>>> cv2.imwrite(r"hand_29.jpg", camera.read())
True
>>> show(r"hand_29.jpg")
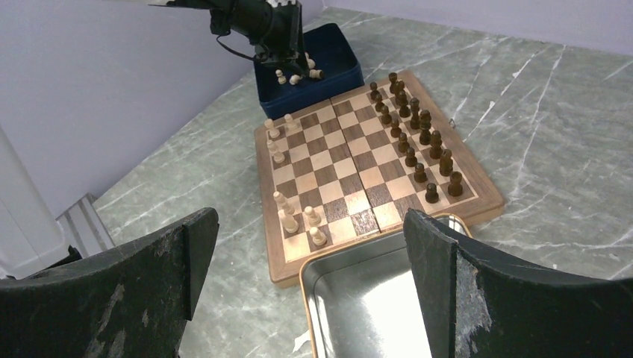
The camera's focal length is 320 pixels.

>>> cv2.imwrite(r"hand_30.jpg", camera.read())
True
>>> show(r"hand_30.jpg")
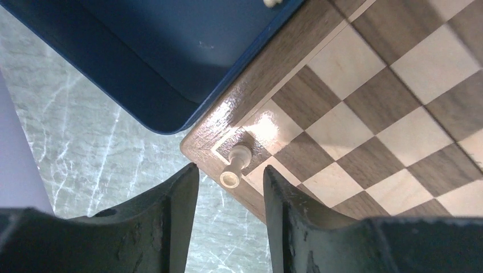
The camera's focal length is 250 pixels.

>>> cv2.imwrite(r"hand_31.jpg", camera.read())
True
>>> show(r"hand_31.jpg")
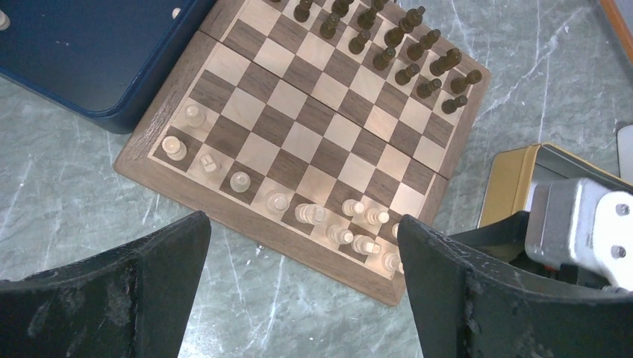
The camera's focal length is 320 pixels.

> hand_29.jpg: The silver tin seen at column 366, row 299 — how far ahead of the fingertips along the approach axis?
Approximately 1.9 inches.
